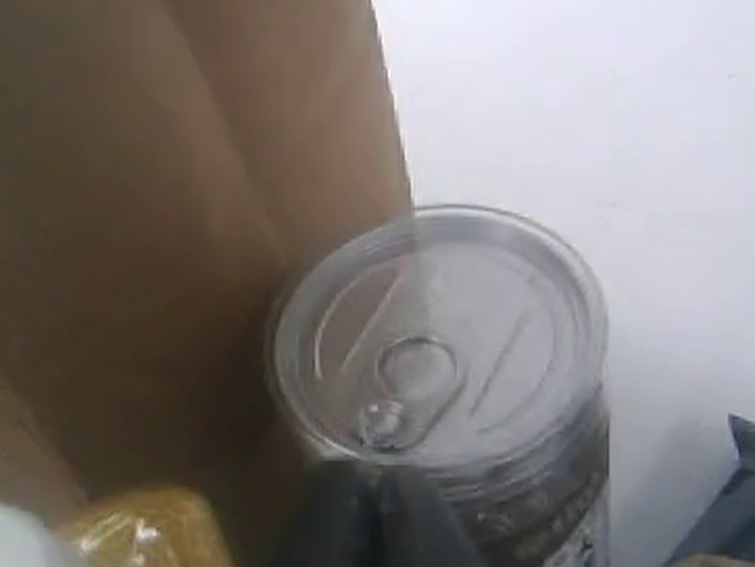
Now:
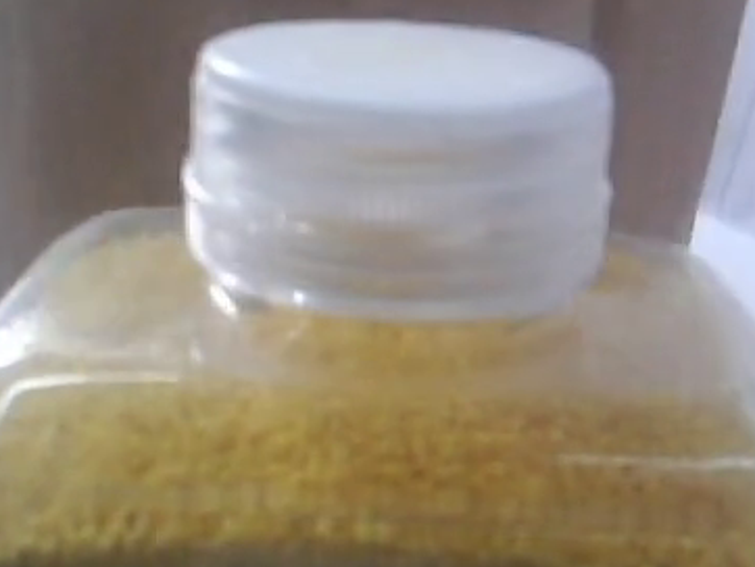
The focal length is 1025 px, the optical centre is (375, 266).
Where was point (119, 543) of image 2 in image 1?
out of view
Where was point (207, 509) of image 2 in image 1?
out of view
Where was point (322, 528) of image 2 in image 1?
out of view
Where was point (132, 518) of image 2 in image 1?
out of view
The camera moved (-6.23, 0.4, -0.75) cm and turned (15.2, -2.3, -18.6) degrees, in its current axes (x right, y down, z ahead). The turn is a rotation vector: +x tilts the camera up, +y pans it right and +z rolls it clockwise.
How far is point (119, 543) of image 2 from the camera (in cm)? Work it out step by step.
Same point in image 1: out of view, so can't triangulate
Depth by eye ≈ 7.8 cm
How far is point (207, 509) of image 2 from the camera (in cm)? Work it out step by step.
Same point in image 1: out of view, so can't triangulate
Depth by eye ≈ 8.0 cm
